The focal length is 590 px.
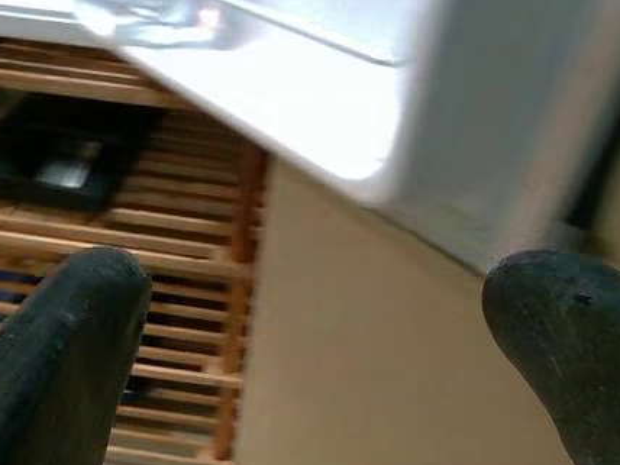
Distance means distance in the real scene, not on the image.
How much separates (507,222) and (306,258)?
1.007 feet

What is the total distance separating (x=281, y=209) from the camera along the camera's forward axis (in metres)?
0.529

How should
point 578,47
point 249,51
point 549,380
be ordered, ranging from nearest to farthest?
point 549,380 < point 578,47 < point 249,51

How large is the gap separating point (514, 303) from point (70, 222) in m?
0.634

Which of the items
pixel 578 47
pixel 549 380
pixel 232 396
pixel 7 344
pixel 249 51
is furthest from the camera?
pixel 232 396

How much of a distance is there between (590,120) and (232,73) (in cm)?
18.3

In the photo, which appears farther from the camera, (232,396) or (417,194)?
(232,396)

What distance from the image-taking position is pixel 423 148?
0.229 m

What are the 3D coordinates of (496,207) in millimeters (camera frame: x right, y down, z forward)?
(83, -11, 265)

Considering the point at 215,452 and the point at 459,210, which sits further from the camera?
the point at 215,452

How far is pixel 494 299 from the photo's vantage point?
3.95 inches

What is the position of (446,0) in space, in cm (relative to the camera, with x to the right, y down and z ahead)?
(4.5, -7.6, 19.7)

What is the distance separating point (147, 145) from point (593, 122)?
0.640 meters

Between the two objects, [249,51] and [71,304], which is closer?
[71,304]

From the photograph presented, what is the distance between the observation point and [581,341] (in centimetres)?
7.9

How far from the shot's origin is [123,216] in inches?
26.35

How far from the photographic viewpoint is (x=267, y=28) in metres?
0.350

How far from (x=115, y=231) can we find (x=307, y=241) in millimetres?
240

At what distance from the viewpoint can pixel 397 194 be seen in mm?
238

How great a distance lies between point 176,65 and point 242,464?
0.604m

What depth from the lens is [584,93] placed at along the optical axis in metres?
0.228

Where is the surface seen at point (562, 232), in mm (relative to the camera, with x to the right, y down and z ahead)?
(109, 0, 258)

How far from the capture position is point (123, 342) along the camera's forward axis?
8.6cm
